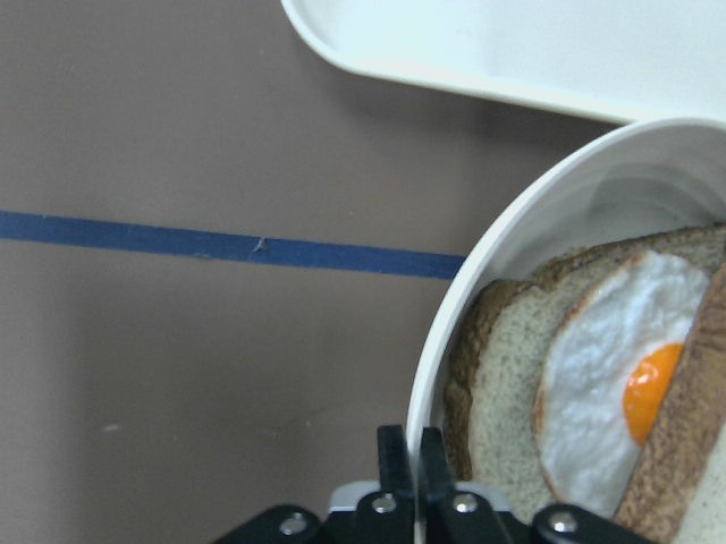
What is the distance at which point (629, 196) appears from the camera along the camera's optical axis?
0.189m

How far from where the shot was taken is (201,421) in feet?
0.676

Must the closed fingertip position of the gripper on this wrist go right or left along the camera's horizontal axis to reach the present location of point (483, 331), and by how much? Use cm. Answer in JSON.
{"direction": "right", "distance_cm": 2.5}

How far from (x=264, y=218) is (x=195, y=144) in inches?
1.40

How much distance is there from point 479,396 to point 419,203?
0.253 ft

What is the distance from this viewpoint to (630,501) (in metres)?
0.160

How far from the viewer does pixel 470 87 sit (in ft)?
0.617

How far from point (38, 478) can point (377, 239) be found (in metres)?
0.160

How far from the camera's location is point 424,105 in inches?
7.72

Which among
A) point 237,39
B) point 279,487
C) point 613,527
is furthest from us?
point 279,487

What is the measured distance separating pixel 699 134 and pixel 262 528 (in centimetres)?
18.2

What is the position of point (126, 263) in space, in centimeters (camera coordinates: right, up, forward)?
(-8.8, 0.4, 19.3)

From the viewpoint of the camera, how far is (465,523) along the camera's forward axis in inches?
4.18

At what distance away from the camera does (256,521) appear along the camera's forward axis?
107 mm

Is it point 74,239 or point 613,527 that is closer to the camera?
point 613,527

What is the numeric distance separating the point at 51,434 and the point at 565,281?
19.5 cm

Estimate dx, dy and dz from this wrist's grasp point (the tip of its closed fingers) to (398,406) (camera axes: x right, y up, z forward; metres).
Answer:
(0.001, 0.003, 0.055)

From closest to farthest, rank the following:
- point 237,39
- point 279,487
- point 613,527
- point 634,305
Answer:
point 613,527 → point 634,305 → point 237,39 → point 279,487

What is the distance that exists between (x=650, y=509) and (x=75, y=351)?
0.202 metres

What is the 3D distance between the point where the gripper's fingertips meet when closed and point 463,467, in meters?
0.019

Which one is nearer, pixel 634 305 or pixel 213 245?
pixel 634 305

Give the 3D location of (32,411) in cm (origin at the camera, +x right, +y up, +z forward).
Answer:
(-12.6, -5.2, 19.7)

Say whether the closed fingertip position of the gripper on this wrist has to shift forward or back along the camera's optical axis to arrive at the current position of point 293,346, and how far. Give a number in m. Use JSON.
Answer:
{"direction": "forward", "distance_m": 0.045}

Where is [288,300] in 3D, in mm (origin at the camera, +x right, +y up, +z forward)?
(-30, -10, 202)

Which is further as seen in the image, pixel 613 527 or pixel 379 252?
pixel 379 252

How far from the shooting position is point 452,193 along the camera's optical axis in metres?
0.203

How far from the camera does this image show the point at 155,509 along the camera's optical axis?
0.210m
